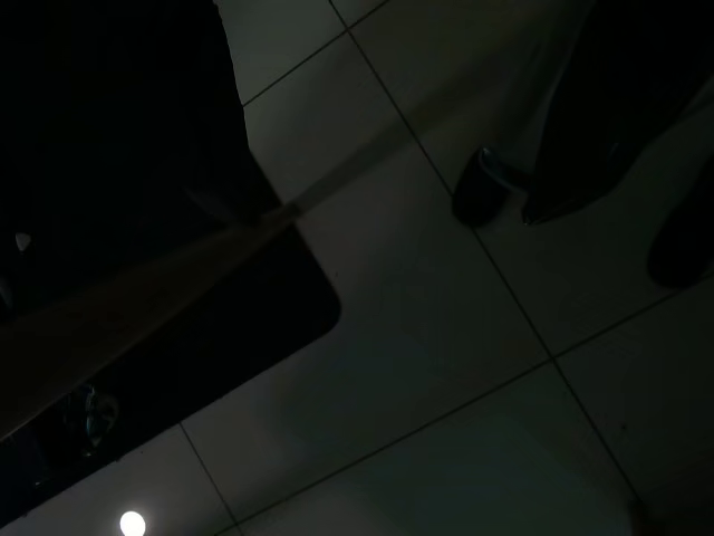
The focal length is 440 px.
* **measured depth of the spot at <116, 404>:** 75.8 cm.
* **the spot at <452, 79> camera distance:** 63.6 cm.
* **nearer the camera, the spot at <102, 429> or the spot at <465, 61>:** The spot at <465, 61>.
* **the spot at <102, 429> → the spot at <478, 289> length:** 65.5 cm.
* **the spot at <609, 443> z-depth:** 62.9 cm.
* **the spot at <348, 130> camera distance:** 66.7 cm.
* **depth to the spot at <478, 289>:** 65.1 cm.
